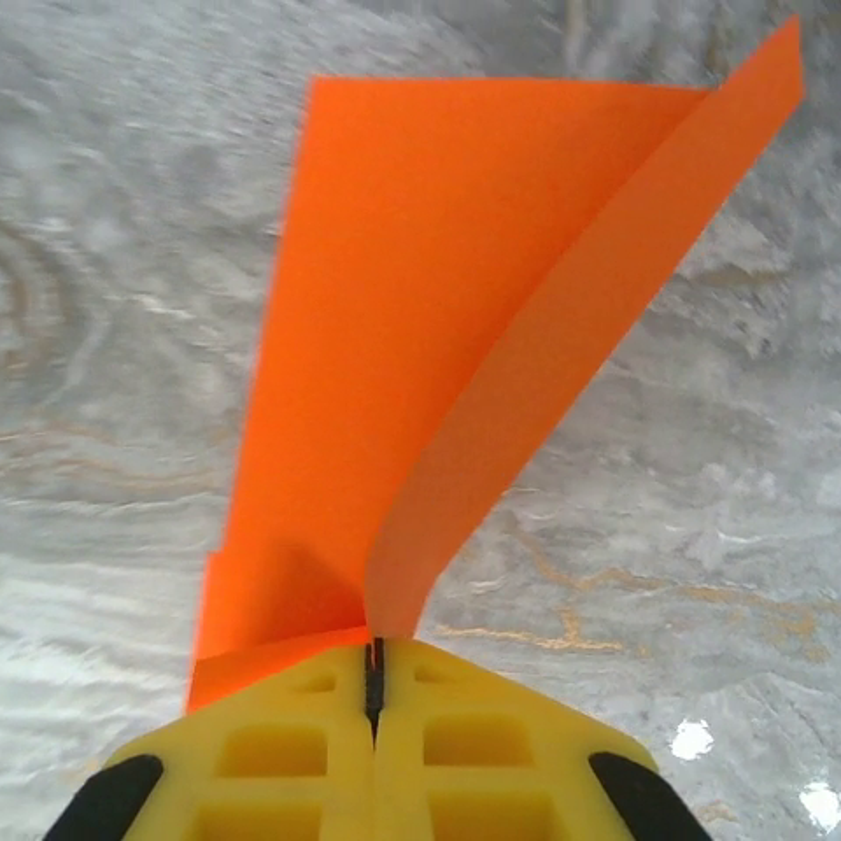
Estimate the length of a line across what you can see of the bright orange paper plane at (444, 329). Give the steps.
Real span ≈ 8.1 cm
Edges: (288, 215), (561, 415)
Span in pixels = √((561 − 288)² + (415 − 215)²) = 338 px
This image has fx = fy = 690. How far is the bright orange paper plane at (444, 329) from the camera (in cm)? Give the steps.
Depth = focal length × real span ÷ span in pixels = 690 × 8.1 ÷ 338 = 16.5 cm
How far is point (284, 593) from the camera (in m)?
0.170
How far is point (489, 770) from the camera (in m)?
0.060
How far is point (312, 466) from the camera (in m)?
0.168
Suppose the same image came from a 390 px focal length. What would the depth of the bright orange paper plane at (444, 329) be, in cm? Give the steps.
Depth = focal length × real span ÷ span in pixels = 390 × 8.1 ÷ 338 = 9.3 cm
